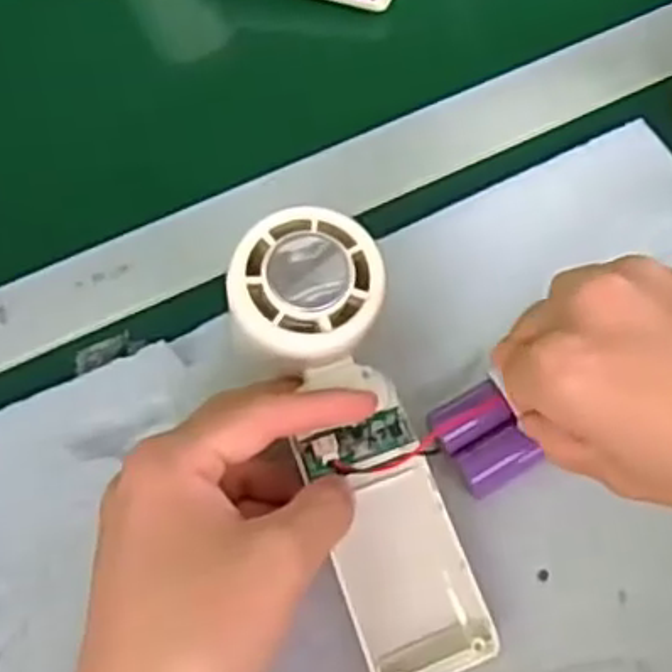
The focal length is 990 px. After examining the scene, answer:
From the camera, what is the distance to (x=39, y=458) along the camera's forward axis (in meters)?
0.394

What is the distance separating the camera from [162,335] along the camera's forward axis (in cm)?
42.3

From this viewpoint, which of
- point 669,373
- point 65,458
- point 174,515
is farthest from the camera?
point 65,458

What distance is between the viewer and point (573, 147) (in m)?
0.435

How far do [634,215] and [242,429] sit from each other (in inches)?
7.83

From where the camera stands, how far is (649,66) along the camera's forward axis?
0.472m

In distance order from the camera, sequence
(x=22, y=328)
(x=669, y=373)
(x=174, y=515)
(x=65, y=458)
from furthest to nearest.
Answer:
(x=22, y=328) → (x=65, y=458) → (x=174, y=515) → (x=669, y=373)

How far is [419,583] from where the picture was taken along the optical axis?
0.351 meters

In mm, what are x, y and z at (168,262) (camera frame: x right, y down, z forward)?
(-74, -34, 442)

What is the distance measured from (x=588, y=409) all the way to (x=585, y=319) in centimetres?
2.5

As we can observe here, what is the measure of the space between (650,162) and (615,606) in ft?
0.619

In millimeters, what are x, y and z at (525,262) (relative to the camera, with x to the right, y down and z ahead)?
(81, -32, 418)

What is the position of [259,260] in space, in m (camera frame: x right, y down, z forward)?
(-0.027, -0.028, 0.355)

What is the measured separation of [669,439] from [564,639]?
10.6 cm

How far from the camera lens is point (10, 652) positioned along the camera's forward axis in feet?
1.204

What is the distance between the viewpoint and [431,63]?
3.197 ft

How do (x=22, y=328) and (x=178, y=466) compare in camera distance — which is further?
(x=22, y=328)

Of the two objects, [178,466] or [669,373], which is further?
[178,466]

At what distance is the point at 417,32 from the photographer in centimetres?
95.7

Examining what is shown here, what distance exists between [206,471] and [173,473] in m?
0.012

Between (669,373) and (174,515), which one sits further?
(174,515)

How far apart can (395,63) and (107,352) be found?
2.149 feet

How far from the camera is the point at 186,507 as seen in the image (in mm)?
308
